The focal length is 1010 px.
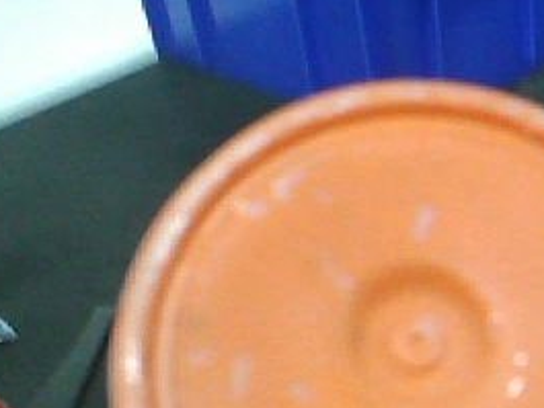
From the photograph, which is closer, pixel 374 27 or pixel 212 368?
pixel 212 368

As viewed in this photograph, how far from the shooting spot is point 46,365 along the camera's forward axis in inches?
22.00

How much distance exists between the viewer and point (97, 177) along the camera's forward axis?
0.723 metres

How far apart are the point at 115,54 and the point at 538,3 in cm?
42.7

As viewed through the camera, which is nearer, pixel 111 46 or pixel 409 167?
pixel 409 167

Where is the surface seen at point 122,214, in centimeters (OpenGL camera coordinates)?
(-9.6, -0.6, -67.3)

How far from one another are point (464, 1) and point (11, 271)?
0.340 meters

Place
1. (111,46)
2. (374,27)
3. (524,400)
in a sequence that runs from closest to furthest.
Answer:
(524,400), (374,27), (111,46)

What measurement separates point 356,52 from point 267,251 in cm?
58.4

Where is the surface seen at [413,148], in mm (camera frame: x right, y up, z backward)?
(14, 5, -97)

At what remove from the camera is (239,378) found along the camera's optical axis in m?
0.088

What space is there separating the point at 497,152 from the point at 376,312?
0.019m

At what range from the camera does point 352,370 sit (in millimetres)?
88

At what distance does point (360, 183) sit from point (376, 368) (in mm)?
18

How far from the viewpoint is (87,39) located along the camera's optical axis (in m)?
1.025

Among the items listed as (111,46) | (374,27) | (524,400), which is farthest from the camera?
(111,46)

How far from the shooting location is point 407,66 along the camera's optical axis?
25.88 inches

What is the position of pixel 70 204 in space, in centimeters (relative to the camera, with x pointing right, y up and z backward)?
(-13.3, 0.1, -69.9)

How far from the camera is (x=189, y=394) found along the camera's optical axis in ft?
0.283

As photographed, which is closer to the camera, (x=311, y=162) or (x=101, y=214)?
(x=311, y=162)

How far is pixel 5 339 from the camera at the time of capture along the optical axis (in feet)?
1.918

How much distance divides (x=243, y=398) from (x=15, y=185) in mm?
675

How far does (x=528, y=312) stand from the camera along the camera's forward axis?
89 millimetres
